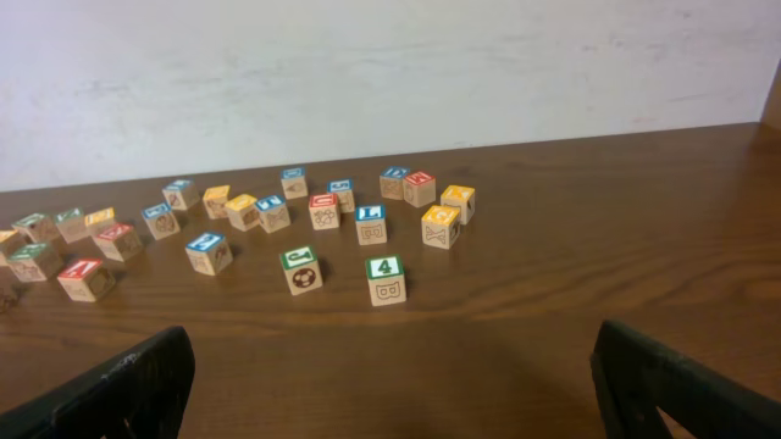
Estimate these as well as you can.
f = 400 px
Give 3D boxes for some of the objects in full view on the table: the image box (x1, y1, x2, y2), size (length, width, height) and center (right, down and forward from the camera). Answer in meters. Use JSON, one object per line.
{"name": "wooden alphabet block", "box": [365, 255, 406, 306], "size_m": [0.030, 0.022, 0.032], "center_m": [-0.003, 0.054, 0.341]}

